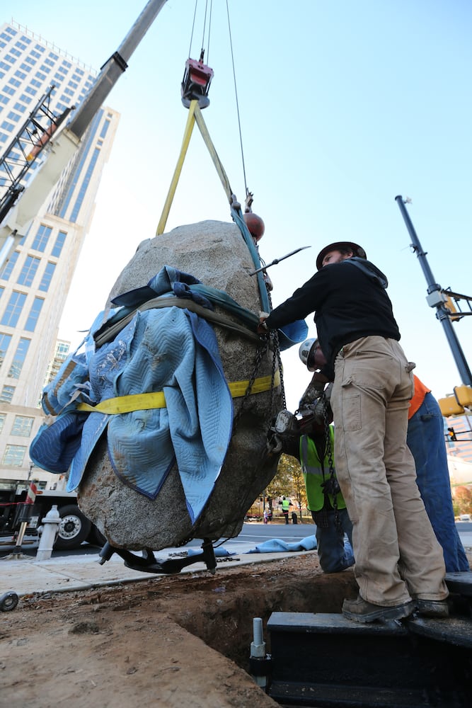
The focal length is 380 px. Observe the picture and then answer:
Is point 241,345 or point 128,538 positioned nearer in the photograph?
point 128,538

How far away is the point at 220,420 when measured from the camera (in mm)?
2219

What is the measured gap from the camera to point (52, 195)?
134 ft

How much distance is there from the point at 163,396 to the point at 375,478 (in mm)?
1272

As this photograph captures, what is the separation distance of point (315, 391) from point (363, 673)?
172 centimetres

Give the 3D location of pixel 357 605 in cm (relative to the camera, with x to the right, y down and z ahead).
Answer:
(55, 115, 174)

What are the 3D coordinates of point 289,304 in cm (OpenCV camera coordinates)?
(34, -32, 246)

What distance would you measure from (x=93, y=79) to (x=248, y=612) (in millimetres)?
80507

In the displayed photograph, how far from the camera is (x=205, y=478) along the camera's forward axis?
212 cm

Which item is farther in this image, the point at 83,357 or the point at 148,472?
the point at 83,357

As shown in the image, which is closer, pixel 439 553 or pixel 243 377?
pixel 439 553

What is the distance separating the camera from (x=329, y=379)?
9.50 ft

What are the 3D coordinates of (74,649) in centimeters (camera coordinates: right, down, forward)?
(-65, 119, 154)

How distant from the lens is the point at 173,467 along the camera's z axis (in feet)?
7.43

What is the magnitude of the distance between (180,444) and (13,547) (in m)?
7.32

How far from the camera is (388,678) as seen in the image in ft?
5.08

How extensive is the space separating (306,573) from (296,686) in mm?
1930

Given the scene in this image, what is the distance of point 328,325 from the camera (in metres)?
2.32

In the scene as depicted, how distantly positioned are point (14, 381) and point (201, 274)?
32.7 meters

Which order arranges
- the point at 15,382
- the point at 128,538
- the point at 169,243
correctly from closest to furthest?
the point at 128,538 < the point at 169,243 < the point at 15,382

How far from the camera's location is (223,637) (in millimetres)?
2268

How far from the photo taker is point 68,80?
2371 inches

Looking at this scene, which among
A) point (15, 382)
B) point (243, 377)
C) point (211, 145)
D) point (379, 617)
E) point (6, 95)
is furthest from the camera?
point (6, 95)
